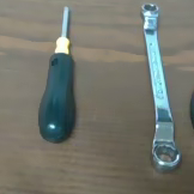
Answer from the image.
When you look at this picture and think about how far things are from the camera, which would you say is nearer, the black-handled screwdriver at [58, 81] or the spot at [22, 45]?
black-handled screwdriver at [58, 81]
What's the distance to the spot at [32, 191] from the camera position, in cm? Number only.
23.9
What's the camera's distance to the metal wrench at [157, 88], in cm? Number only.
29.7
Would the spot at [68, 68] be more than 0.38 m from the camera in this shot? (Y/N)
N
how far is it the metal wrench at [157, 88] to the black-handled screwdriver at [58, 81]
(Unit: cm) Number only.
7.5
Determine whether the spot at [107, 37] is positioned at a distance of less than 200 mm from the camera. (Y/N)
N
